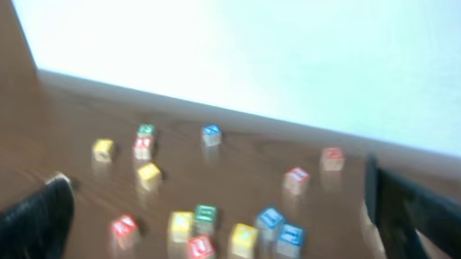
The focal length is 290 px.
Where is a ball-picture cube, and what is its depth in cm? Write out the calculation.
Pixel: (297, 177)
Edge pixels: (287, 189), (306, 171)
Size in the image = sqrt((306 - 287)^2 + (189 - 171)^2) = 26 px
True size: about 4.5 cm
Distance = focal length * true size / size in the image = 290 * 4.5 / 26 = 50.2 cm
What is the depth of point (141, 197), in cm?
50.2
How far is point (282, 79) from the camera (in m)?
0.606
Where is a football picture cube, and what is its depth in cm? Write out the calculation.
Pixel: (269, 223)
Edge pixels: (260, 237), (276, 209)
Size in the image = sqrt((276 - 260)^2 + (237 - 209)^2) = 32 px
True size: about 4.6 cm
Distance = focal length * true size / size in the image = 290 * 4.6 / 32 = 41.7 cm
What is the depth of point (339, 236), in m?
0.425
